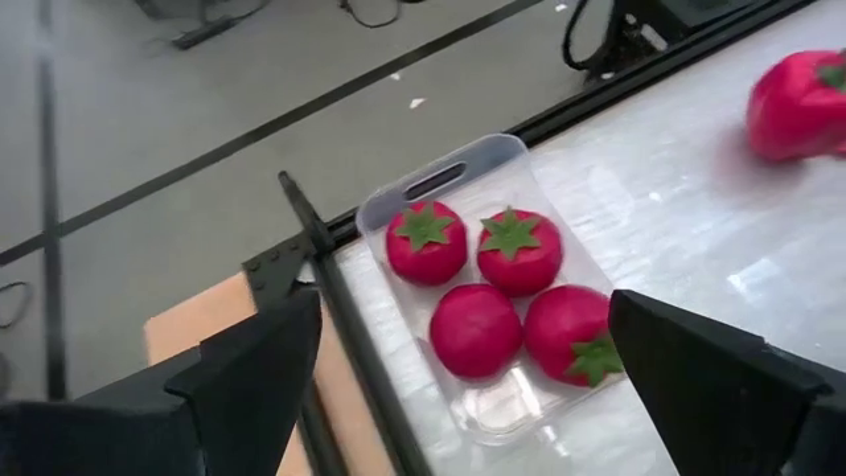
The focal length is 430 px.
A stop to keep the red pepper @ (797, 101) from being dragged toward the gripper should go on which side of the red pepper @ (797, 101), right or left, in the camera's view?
left

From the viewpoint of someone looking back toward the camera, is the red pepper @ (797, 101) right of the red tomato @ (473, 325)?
no

